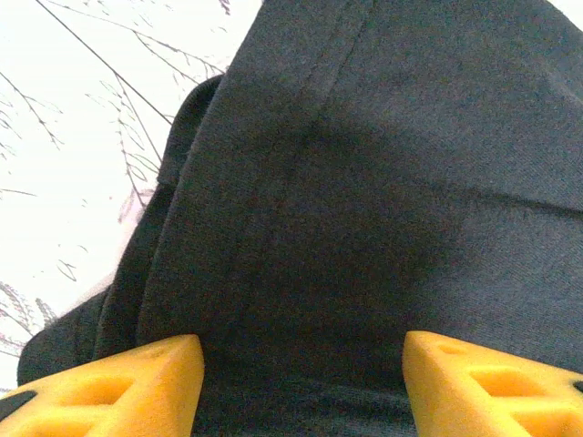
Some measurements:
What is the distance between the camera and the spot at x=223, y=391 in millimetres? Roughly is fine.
98 mm

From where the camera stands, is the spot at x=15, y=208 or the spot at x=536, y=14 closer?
the spot at x=15, y=208

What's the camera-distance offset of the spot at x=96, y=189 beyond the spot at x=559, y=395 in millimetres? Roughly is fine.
32 mm

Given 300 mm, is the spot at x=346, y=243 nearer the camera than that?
yep

